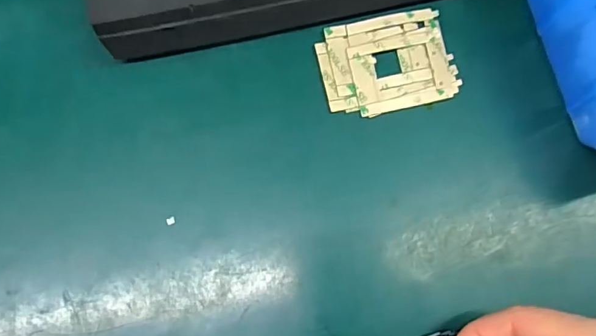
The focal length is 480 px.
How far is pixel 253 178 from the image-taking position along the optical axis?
10.25 inches

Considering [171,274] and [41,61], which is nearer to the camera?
[171,274]

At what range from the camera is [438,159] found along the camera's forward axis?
0.849 feet

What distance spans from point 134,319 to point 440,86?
0.671 ft

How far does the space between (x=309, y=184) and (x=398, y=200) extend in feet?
0.161

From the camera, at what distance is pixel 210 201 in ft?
0.852

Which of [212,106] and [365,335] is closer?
[365,335]

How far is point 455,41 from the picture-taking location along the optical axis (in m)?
0.272

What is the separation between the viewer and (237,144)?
0.870 ft

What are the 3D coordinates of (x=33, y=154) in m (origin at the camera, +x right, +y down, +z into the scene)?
(-0.142, -0.006, 0.269)

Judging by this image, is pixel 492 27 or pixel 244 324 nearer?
pixel 244 324

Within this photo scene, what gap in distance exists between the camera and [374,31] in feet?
0.893

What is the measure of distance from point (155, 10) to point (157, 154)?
2.87 inches

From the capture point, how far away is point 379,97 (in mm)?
265

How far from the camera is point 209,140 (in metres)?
0.267

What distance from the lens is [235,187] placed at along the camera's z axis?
0.260 meters

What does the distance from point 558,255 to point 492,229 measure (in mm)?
38

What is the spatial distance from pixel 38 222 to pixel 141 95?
87mm

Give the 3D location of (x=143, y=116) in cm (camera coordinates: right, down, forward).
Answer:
(-8.4, -2.7, 27.3)

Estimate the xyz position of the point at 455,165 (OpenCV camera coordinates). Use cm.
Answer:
(8.7, -0.1, 25.8)

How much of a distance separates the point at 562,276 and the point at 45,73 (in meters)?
0.302
